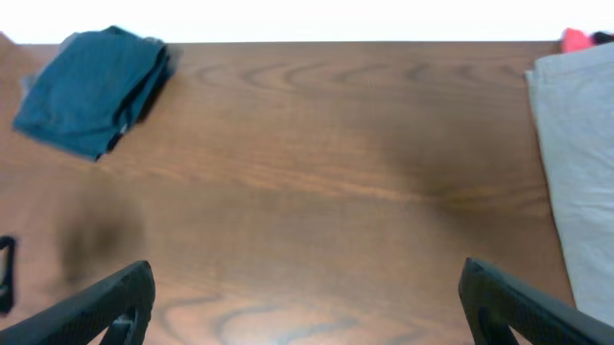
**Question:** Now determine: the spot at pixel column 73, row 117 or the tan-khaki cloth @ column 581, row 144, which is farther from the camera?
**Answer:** spot at pixel column 73, row 117

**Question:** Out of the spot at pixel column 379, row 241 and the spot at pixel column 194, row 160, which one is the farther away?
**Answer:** spot at pixel column 194, row 160

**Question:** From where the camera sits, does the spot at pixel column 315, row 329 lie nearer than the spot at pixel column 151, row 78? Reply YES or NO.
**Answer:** YES

